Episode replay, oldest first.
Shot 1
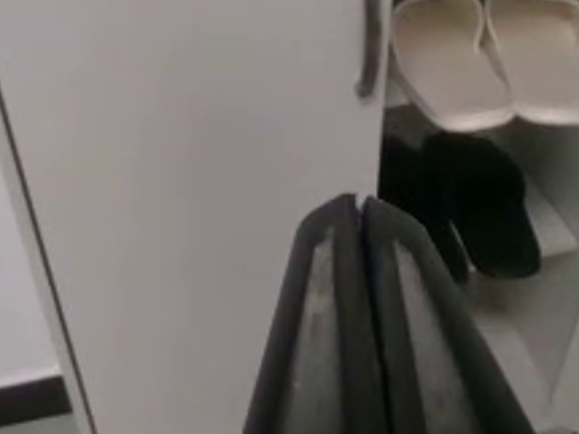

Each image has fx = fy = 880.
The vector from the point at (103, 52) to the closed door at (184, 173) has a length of 4.1 inches.
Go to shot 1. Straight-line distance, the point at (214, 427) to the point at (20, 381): 15.4 inches.
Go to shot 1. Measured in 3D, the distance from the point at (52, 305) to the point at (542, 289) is 21.3 inches.
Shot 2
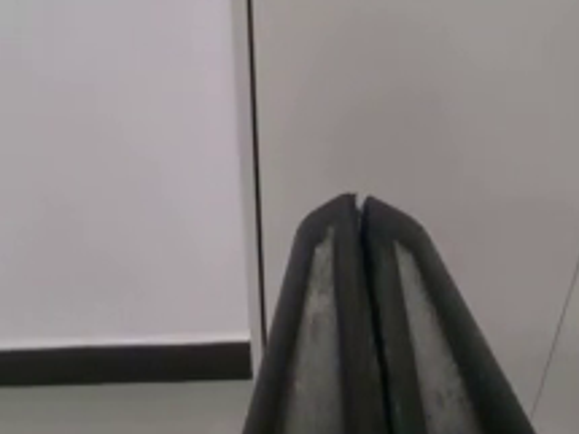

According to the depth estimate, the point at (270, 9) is 19.9 inches from the camera.
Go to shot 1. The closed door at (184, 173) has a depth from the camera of 22.7 inches.
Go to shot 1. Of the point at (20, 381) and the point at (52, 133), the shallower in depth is the point at (52, 133).
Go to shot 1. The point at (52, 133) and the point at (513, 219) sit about 19.3 inches from each other.
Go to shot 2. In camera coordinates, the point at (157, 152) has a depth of 36.1 inches.
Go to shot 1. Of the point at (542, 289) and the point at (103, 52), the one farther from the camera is the point at (542, 289).
